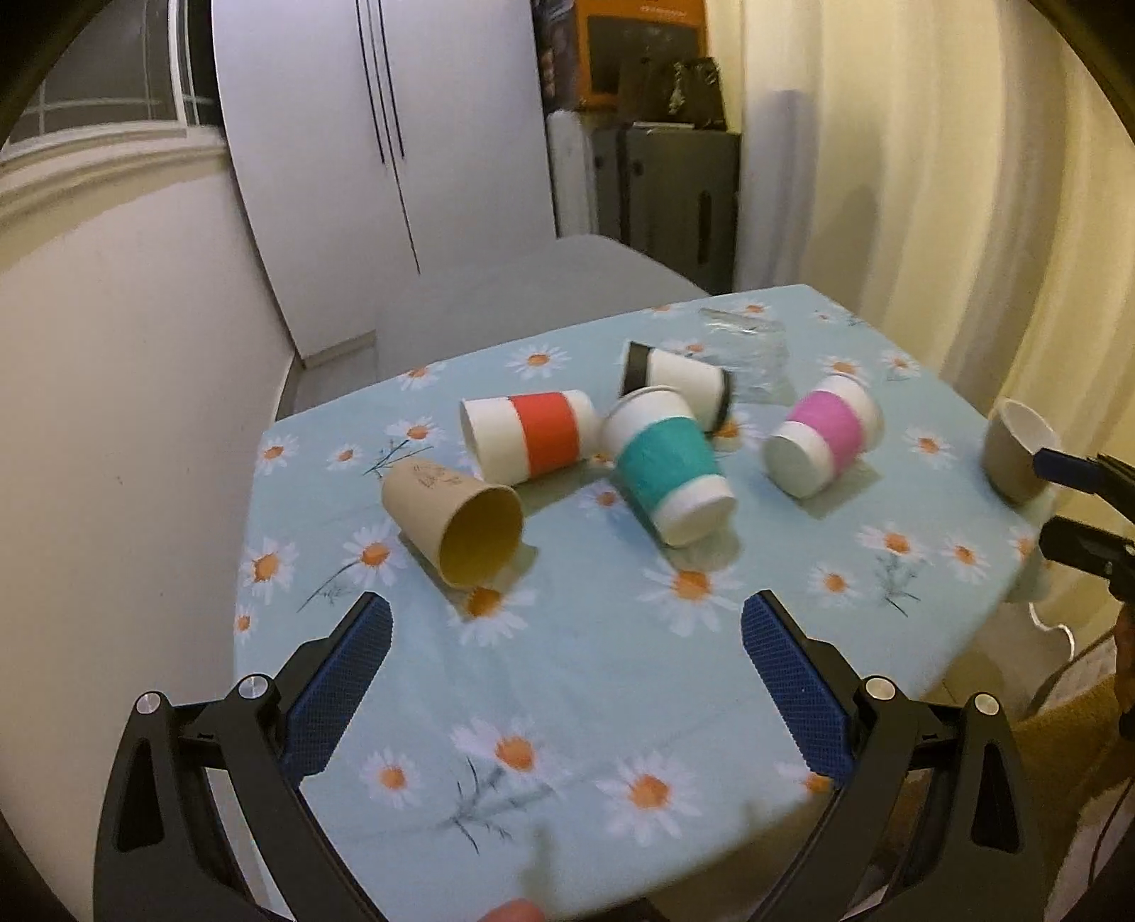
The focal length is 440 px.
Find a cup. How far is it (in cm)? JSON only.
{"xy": [656, 443], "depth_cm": 27.5}
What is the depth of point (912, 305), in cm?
71.8
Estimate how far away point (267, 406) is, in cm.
104.2
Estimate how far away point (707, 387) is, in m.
0.325
